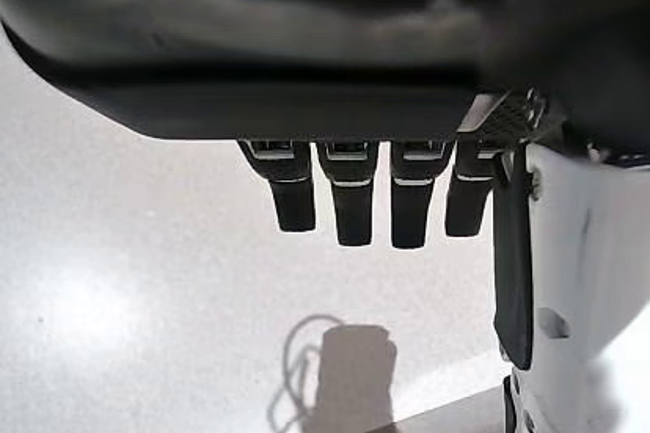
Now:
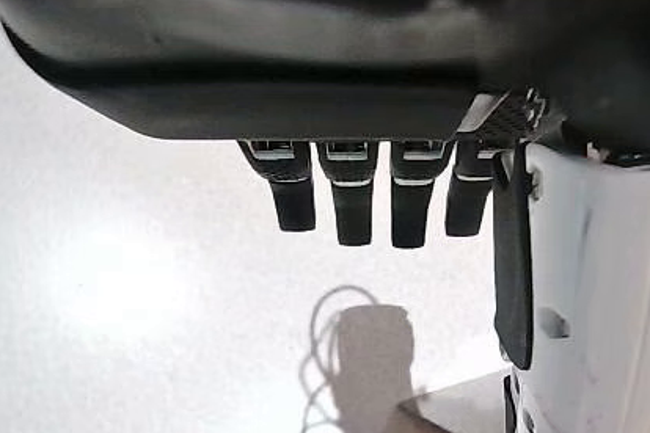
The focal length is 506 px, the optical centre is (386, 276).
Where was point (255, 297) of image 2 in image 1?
[221, 330]
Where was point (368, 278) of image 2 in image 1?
[334, 310]
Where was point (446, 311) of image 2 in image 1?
[412, 341]
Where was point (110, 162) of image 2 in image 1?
[75, 196]
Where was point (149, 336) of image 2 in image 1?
[113, 371]
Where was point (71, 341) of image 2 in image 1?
[31, 378]
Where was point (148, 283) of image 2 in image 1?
[112, 317]
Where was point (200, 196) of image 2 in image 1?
[166, 230]
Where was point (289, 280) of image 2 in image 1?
[256, 312]
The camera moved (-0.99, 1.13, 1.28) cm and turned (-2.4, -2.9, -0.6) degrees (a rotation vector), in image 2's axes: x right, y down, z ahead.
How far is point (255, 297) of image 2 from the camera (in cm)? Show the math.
Same point in image 1: (221, 330)
Lens distortion: small
With the camera's turn undone = (221, 330) rotated by (2.4, 2.9, 0.6) degrees = (249, 306)
Parallax in y = 306 - 297 = 9 px, too small to triangulate
Depth by eye ≈ 58.6 cm
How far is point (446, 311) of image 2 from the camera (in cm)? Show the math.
Same point in image 1: (412, 341)
Lens distortion: small
With the camera's turn undone = (412, 341) rotated by (2.4, 2.9, 0.6) degrees = (437, 320)
Parallax in x = 437 - 446 = -9 px, too small to triangulate
Depth by eye ≈ 59.6 cm
